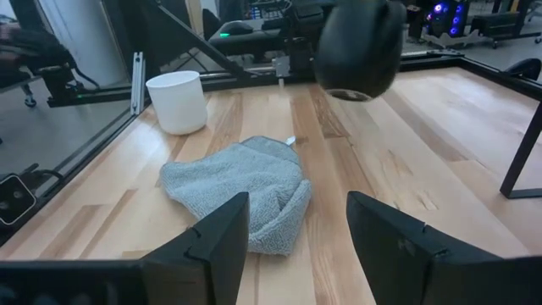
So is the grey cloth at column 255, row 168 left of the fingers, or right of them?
left

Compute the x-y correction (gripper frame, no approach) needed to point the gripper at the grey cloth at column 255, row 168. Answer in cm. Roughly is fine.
left 3 cm / down 8 cm

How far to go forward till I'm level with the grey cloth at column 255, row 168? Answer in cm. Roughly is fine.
~22 cm

